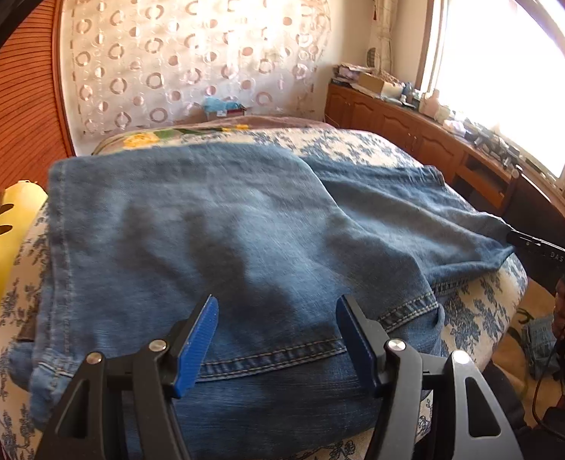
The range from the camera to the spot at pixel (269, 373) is ninety-two millimetres.
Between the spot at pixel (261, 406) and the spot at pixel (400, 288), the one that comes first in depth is the spot at pixel (261, 406).
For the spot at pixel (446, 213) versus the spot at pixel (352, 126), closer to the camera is the spot at pixel (446, 213).
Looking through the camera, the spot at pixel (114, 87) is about one thousand two hundred seventy-eight millimetres away.
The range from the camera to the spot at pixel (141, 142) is nine hundred seventy-nine millimetres.
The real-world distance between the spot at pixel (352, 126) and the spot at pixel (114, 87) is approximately two thousand seventy-six millimetres.
